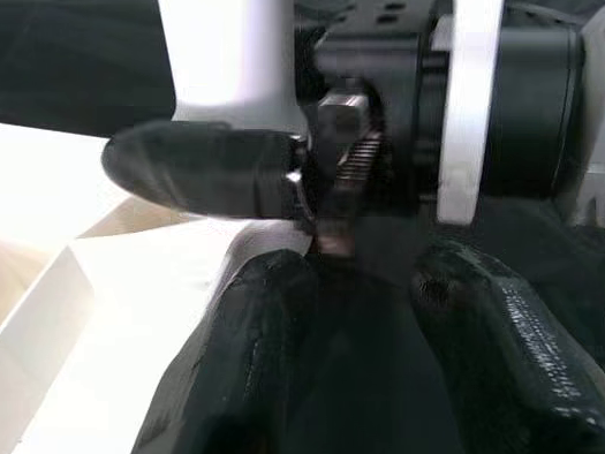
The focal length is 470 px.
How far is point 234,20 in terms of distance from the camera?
0.123 metres

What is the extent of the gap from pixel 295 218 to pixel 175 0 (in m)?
0.067

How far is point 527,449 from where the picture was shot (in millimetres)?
56

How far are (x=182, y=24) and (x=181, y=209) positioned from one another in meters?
0.050

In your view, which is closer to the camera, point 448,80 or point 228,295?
point 228,295

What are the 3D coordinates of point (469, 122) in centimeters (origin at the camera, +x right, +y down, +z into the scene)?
(3.7, -2.3, 10.2)

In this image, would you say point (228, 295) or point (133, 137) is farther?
point (133, 137)

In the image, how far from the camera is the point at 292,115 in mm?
141

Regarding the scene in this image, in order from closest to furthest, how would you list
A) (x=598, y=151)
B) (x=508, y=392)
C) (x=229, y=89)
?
(x=508, y=392), (x=598, y=151), (x=229, y=89)

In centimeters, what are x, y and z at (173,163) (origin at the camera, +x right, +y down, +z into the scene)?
(-3.2, -1.6, 11.9)

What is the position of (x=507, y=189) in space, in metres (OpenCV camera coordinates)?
(0.051, -0.009, 0.115)

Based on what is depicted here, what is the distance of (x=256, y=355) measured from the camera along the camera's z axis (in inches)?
2.50

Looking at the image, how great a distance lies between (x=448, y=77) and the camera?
10.2 centimetres

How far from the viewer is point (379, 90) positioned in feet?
0.352

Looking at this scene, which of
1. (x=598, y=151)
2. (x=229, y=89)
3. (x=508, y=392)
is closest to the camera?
(x=508, y=392)

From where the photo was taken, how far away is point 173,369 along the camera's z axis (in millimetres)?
65

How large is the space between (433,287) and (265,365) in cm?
4.1

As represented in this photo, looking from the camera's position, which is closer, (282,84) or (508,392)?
(508,392)

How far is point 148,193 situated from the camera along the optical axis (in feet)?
0.427

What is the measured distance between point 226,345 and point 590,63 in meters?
0.094

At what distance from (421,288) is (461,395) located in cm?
2.7

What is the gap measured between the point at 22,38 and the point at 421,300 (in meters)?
0.301

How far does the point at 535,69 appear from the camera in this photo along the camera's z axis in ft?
0.334
